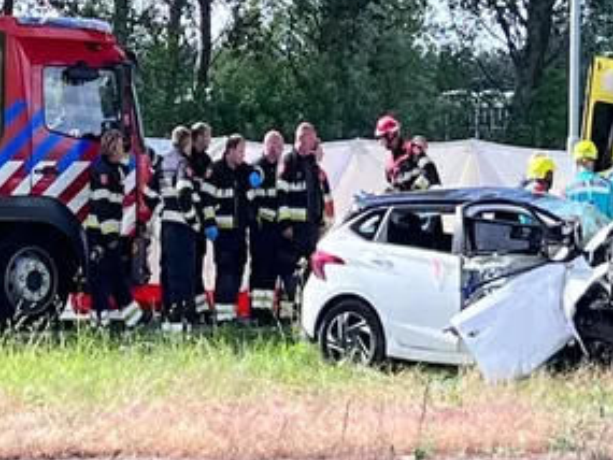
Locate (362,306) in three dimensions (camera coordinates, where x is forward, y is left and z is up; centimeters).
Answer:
(1266, -41, -57)

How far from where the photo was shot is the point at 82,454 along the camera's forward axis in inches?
351

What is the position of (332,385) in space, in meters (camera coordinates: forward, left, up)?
(11.38, -0.17, -1.04)

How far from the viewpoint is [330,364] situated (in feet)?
41.3

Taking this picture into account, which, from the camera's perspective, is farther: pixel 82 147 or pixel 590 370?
pixel 82 147

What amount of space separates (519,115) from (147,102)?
8.30m

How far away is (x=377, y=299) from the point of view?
1249 cm

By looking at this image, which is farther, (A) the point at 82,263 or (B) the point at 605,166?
(B) the point at 605,166

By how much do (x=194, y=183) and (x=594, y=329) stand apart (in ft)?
16.4

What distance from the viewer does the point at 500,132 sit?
115 ft

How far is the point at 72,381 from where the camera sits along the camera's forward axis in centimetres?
1096

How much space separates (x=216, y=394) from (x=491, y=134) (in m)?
24.4

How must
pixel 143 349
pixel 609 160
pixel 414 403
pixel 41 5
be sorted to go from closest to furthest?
pixel 414 403 < pixel 143 349 < pixel 609 160 < pixel 41 5

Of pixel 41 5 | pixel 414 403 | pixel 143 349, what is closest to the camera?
pixel 414 403

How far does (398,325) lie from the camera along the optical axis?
489 inches

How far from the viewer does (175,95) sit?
33519 millimetres

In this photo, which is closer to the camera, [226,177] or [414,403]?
[414,403]

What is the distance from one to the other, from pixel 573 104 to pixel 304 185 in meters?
13.2

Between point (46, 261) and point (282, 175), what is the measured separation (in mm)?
2368

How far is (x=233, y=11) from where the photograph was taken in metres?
35.9

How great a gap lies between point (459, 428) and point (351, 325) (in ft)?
10.3

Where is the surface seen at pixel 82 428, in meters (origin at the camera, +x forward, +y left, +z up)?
(9.37, 1.24, -1.10)

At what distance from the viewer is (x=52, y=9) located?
34.5 m
